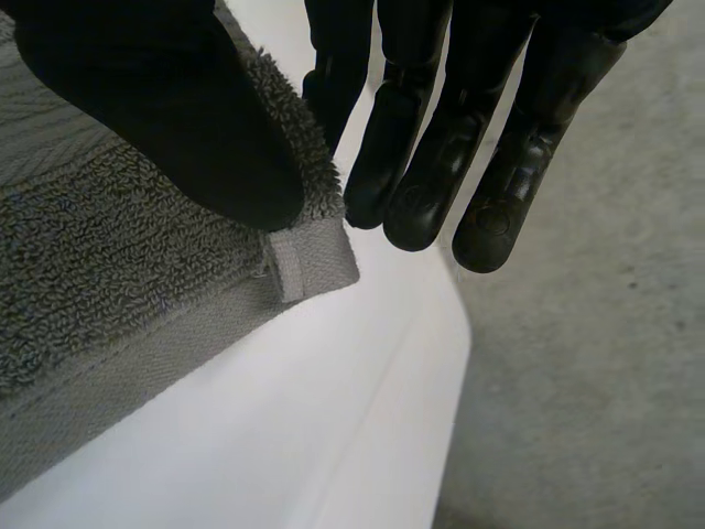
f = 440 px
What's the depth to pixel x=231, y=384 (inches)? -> Maybe 8.5 in.
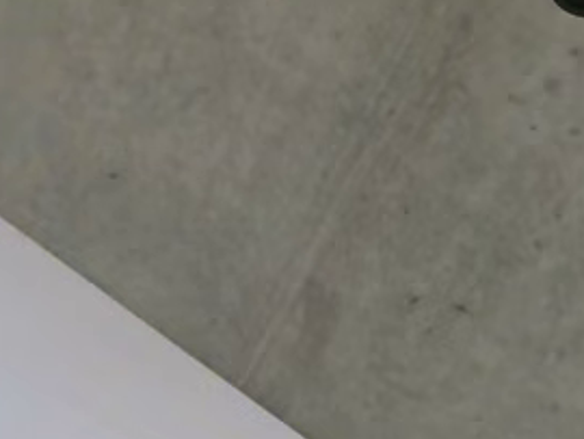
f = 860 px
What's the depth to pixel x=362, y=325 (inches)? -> Maybe 27.8 in.
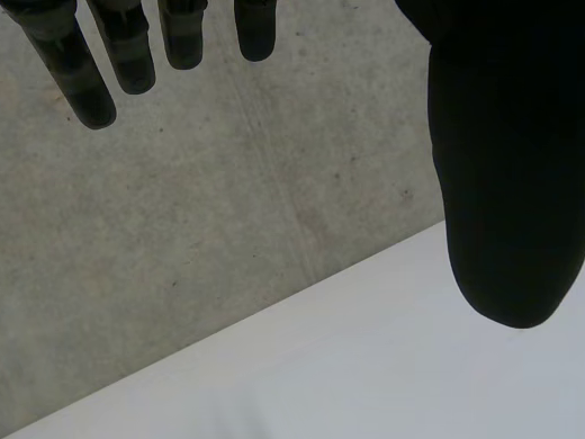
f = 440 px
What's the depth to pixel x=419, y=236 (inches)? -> Maybe 30.2 in.
